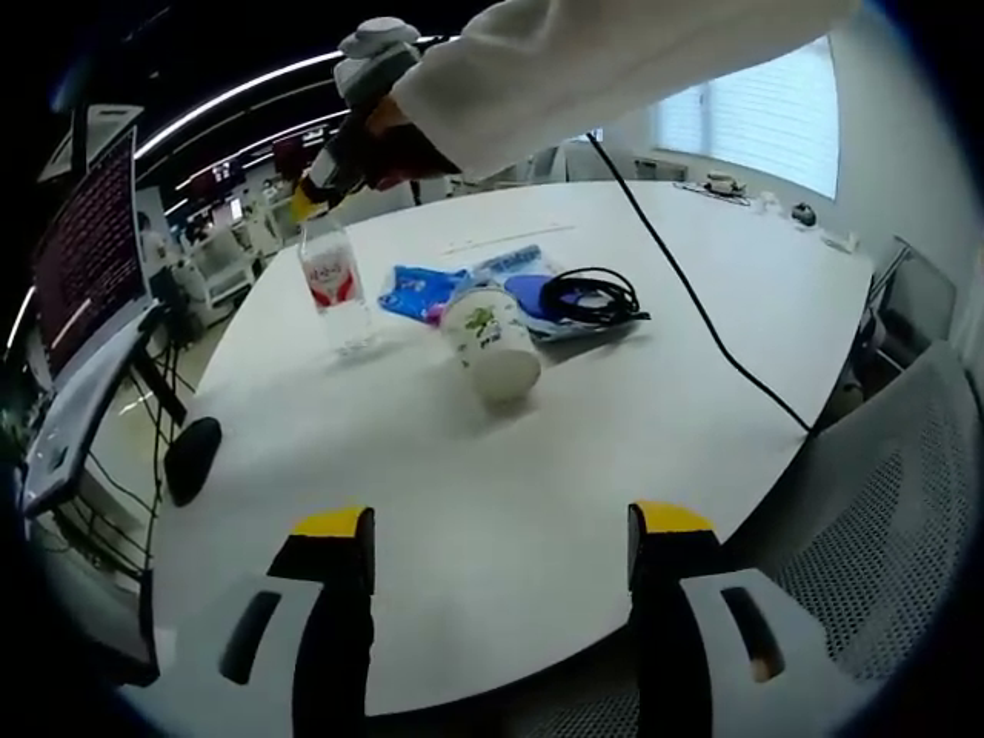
The real-world width of the paper cup is close to fifty-four millimetres.
